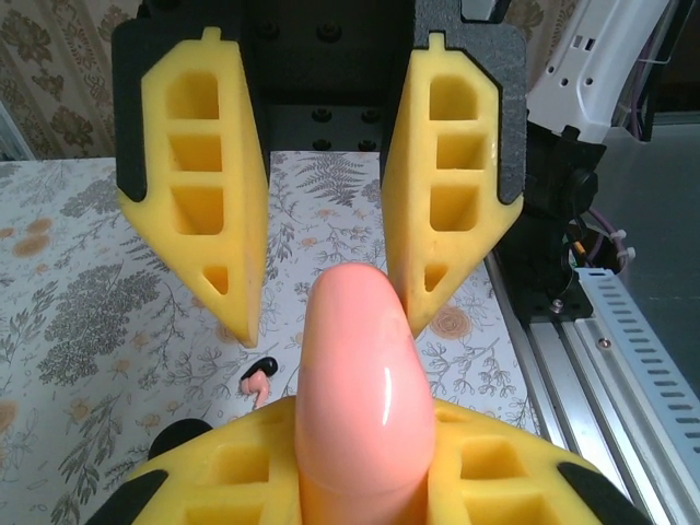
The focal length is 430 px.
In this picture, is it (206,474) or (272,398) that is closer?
(206,474)

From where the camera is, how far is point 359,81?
0.126 m

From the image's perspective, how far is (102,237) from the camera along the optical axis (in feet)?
1.694

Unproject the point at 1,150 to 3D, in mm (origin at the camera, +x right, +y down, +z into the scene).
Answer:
(-582, -186, 697)

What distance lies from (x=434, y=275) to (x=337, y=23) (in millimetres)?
68

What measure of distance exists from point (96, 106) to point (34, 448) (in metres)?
0.558

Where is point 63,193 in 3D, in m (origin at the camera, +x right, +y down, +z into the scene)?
(-0.409, -0.099, 0.595)

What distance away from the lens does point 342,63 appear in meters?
0.120

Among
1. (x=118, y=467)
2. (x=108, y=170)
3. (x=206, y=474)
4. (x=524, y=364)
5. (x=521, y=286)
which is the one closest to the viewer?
(x=206, y=474)

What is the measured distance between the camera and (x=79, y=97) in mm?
671

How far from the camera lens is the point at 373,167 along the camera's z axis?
2.019ft

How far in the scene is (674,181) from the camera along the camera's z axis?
1.879 feet

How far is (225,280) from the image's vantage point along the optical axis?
90 mm

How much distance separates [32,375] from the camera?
37.5cm

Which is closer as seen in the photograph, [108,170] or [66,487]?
[66,487]

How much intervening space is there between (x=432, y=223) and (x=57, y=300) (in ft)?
1.561

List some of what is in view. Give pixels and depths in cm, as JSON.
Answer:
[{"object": "aluminium rail", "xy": [596, 339], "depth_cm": 38.4}, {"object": "case", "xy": [360, 382], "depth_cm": 6.2}]

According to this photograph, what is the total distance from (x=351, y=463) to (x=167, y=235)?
0.057 m
